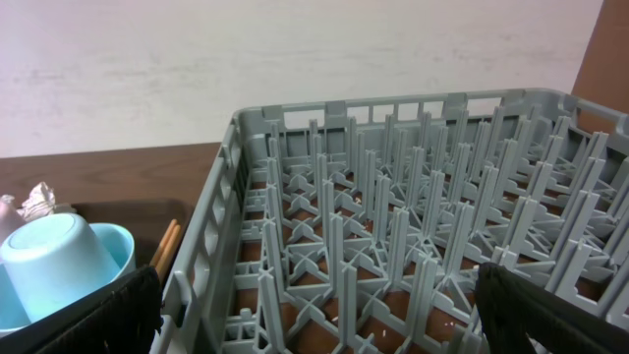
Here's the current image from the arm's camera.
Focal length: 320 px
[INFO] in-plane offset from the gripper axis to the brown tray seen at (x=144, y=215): 21.9 centimetres left, 14.8 centimetres down
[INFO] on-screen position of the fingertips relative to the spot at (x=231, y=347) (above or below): above
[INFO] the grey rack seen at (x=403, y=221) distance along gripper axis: 14.9 centimetres
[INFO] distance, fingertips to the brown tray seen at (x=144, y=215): 38.6 centimetres
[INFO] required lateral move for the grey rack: right
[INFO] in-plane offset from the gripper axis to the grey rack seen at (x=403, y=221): 7.4 centimetres right, 7.1 centimetres down
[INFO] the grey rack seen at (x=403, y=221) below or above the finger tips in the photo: above
